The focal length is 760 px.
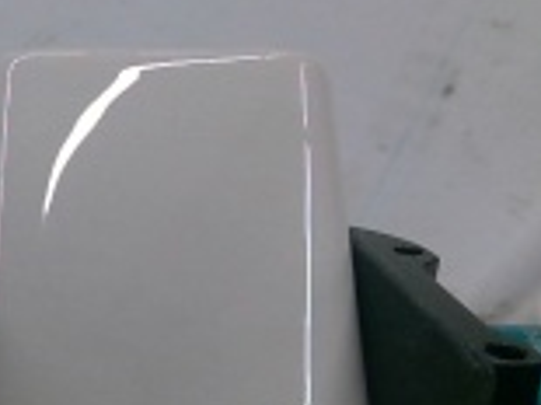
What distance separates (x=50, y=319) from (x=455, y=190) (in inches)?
6.29

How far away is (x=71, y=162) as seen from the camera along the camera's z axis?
100mm

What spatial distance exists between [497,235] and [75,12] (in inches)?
5.70

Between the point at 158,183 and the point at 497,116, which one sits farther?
the point at 497,116

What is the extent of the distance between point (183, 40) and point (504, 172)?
102mm

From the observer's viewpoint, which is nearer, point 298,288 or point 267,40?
point 298,288

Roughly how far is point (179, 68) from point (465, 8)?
17.5 centimetres

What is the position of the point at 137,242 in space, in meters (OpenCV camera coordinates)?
(-0.017, 0.005, 0.096)

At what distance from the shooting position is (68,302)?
0.300 feet

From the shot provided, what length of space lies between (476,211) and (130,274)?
0.15 metres

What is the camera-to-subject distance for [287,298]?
0.10 m

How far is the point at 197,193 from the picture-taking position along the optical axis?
0.10 m

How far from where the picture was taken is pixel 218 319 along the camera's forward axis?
0.310 ft

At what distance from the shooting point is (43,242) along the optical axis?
9.4 centimetres

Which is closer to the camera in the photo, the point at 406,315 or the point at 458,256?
the point at 406,315

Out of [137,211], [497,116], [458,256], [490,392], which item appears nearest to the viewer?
[490,392]

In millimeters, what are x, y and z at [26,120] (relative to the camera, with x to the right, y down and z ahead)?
(-34, -12, 104)

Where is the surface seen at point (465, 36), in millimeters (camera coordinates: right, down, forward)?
(57, -50, 260)

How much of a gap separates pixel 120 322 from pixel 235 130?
31 millimetres

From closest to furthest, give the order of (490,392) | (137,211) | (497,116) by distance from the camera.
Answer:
(490,392) < (137,211) < (497,116)

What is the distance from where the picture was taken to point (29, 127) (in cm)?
10.3

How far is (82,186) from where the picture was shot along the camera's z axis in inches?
3.86

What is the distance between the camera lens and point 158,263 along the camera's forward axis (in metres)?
0.10
